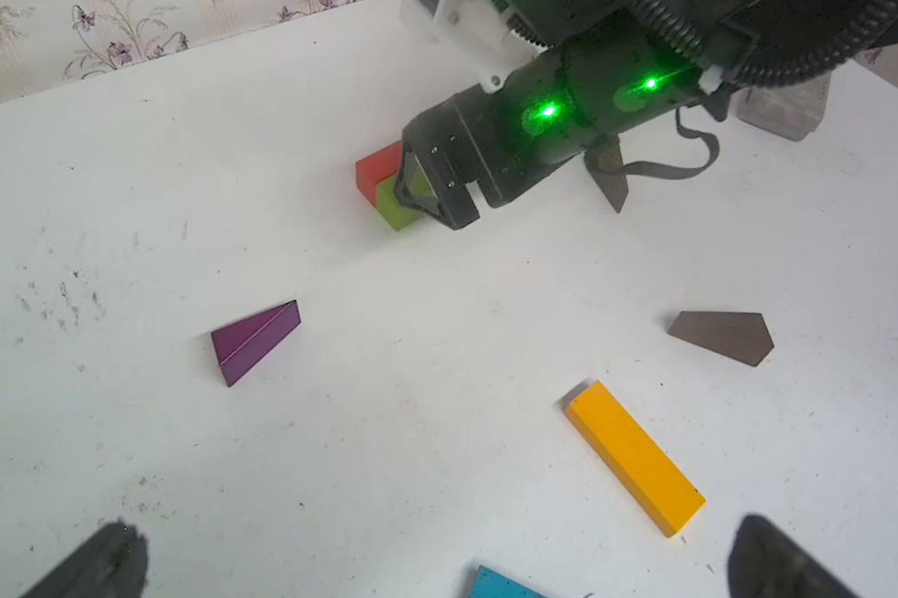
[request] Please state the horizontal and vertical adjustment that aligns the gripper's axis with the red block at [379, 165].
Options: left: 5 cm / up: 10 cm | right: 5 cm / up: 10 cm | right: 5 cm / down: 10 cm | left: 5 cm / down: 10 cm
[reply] left: 5 cm / down: 10 cm
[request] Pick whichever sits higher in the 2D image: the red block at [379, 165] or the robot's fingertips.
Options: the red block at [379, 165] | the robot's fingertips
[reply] the red block at [379, 165]
